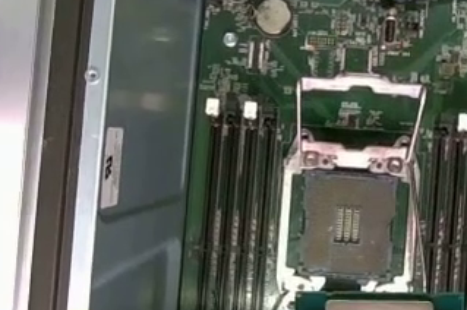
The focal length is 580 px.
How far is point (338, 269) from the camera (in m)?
0.320
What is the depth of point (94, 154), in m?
0.178
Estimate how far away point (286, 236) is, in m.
0.324
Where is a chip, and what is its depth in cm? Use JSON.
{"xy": [349, 208], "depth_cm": 32.2}
